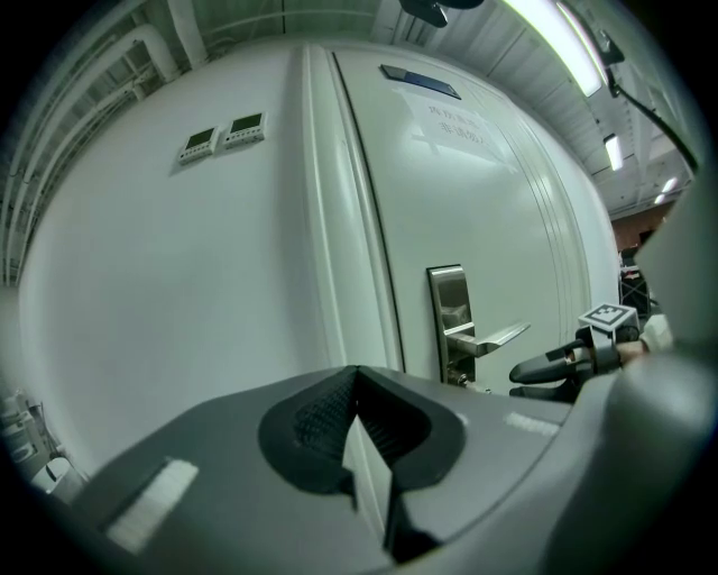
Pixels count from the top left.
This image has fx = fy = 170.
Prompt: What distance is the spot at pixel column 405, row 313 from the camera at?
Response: about 24.3 centimetres

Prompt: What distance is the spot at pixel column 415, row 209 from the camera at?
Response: about 25.8 centimetres

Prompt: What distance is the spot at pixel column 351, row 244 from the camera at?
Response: about 22.9 centimetres

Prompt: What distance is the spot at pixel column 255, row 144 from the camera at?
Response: about 22.9 centimetres

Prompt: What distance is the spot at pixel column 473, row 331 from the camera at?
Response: about 24.6 centimetres

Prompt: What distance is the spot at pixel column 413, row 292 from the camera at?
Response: about 24.7 centimetres

